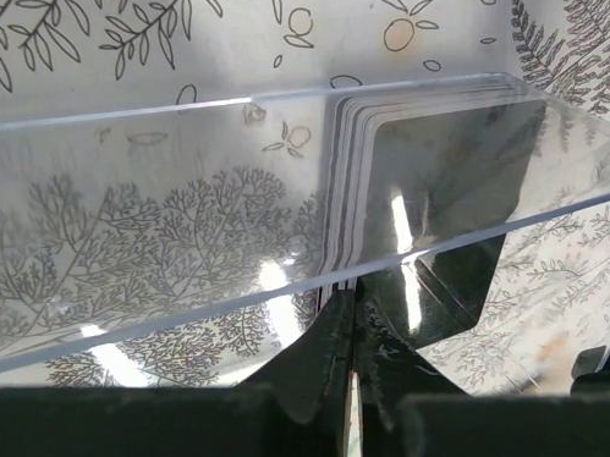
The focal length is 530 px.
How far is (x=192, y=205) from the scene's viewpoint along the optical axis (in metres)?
0.130

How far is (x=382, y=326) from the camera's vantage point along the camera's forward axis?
11.0cm

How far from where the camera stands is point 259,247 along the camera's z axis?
0.477 ft

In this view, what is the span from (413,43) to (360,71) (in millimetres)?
16

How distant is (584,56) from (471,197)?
7.0 centimetres

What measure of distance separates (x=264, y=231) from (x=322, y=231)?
1.7 cm

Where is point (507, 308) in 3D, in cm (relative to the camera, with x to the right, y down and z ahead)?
(9.1, 3.6, 22.6)

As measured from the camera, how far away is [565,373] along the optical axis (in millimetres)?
298

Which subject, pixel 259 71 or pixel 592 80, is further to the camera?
pixel 592 80

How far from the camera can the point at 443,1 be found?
0.126 metres

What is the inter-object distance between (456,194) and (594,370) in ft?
0.223

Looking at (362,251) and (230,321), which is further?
(230,321)

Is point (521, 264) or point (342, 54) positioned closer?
point (342, 54)

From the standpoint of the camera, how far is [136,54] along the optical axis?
0.349 feet

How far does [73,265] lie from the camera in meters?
0.126

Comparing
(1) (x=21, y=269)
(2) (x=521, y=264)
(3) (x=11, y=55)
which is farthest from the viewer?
(2) (x=521, y=264)

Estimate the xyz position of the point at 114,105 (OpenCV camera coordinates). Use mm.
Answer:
(-38, -25, 111)

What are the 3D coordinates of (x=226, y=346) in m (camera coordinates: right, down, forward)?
(-0.023, 0.036, 0.162)

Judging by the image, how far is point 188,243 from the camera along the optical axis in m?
0.136

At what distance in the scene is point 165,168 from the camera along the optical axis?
4.81 inches

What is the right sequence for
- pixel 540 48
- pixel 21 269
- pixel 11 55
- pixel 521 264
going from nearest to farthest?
1. pixel 11 55
2. pixel 21 269
3. pixel 540 48
4. pixel 521 264
